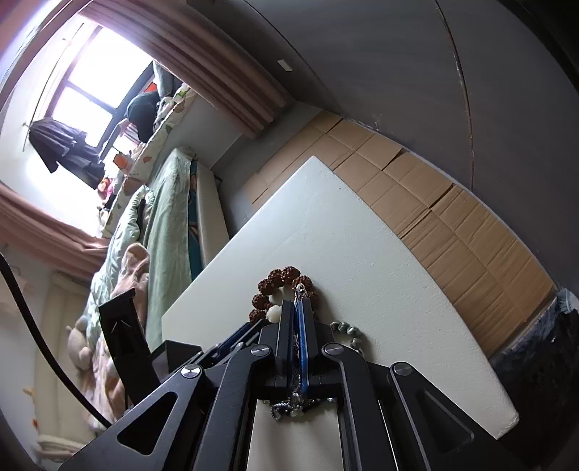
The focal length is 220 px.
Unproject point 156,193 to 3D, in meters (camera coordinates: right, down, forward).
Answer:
(-0.710, -0.292, 0.980)

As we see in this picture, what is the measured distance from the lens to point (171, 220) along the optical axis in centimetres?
71.6

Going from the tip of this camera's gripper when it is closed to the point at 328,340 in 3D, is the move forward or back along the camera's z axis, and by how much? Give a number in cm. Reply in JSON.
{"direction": "back", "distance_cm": 4.1}

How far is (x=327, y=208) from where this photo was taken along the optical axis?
233 millimetres

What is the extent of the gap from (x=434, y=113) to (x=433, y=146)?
0.482ft

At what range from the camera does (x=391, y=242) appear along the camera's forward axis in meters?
0.172

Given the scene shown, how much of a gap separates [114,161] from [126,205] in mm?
390

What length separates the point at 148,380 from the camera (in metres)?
0.095

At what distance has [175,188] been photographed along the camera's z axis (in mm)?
890

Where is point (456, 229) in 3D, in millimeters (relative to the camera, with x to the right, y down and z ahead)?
(454, -55, 495)

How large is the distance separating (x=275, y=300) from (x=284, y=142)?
1226mm

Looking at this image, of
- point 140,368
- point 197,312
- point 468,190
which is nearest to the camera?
point 140,368

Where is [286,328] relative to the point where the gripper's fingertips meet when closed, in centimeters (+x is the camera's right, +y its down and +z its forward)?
(-0.4, -0.1, -3.4)

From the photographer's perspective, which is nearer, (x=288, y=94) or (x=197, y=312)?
(x=197, y=312)

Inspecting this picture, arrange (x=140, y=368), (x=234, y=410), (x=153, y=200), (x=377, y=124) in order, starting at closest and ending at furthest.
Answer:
(x=234, y=410) < (x=140, y=368) < (x=377, y=124) < (x=153, y=200)

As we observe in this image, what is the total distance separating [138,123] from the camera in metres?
1.290

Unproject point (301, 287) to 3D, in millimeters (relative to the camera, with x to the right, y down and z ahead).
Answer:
(8, 35, 199)

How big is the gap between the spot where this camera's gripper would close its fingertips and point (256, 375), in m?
0.061

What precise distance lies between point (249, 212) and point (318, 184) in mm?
953

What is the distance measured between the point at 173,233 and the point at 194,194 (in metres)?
0.429

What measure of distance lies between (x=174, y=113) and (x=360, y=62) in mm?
1313

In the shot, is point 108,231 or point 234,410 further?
point 108,231

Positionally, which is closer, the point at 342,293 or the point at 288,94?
the point at 342,293

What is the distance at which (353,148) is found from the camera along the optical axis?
860mm

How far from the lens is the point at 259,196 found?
1161mm

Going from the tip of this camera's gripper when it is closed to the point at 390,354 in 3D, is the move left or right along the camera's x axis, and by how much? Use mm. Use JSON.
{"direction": "right", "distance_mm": 71}

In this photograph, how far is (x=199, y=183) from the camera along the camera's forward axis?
114.7 centimetres
